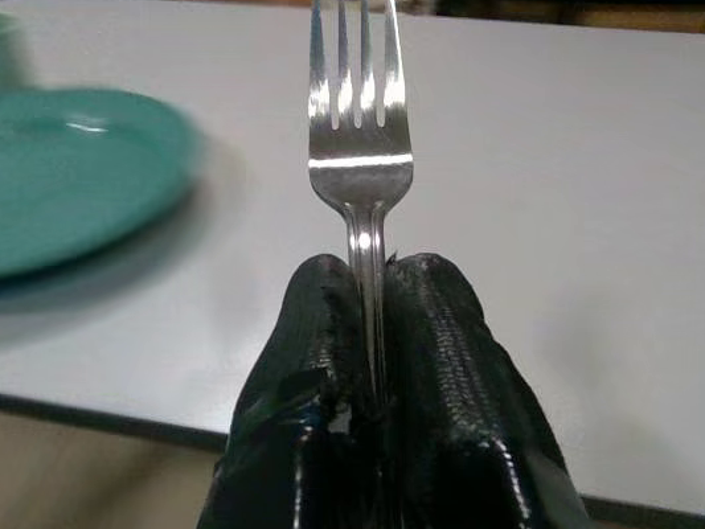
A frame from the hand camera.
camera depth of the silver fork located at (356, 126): 122 mm
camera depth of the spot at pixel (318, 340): 68 mm
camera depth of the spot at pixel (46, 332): 227 mm
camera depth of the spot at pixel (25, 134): 348 mm
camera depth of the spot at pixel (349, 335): 72 mm
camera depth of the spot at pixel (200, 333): 233 mm
